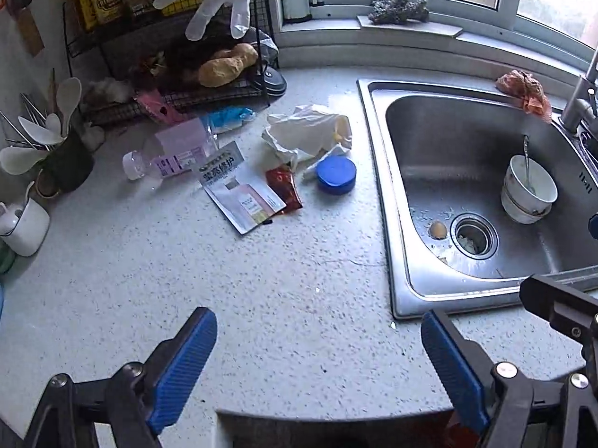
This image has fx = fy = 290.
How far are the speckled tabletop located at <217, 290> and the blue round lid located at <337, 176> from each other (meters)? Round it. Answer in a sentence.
The vector from the speckled tabletop located at <217, 290> to the blue round lid located at <337, 176> has a length of 0.17 meters.
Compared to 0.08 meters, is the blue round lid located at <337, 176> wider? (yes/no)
No.
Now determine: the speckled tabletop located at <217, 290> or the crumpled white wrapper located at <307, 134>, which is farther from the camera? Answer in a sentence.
Between the speckled tabletop located at <217, 290> and the crumpled white wrapper located at <307, 134>, the one lying at greater depth is the crumpled white wrapper.
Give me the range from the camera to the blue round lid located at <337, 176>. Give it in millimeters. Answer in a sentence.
The distance between the lens and the blue round lid located at <337, 176> is 308 millimeters.
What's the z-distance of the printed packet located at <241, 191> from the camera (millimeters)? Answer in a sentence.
In camera coordinates, the printed packet located at <241, 191> has a depth of 324 millimeters.
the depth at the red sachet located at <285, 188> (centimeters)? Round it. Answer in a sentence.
The camera sees the red sachet located at <285, 188> at a depth of 32 centimeters.
